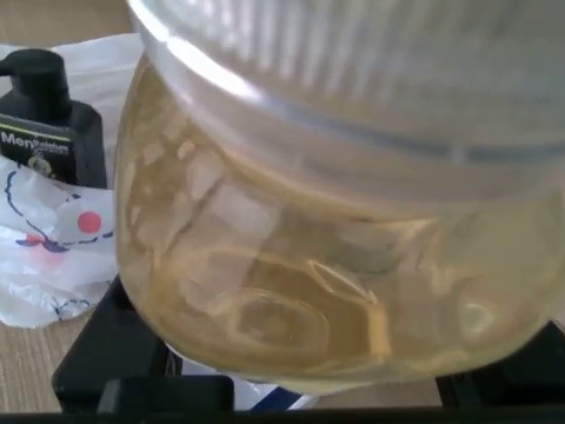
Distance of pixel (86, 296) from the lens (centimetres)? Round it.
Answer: 24 centimetres
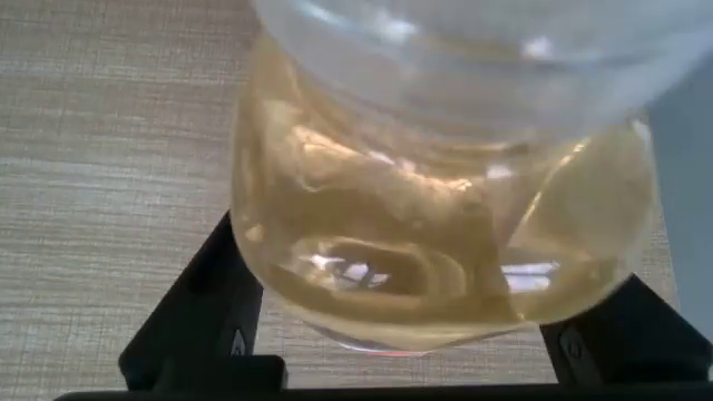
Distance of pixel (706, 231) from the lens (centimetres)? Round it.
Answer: 22 centimetres
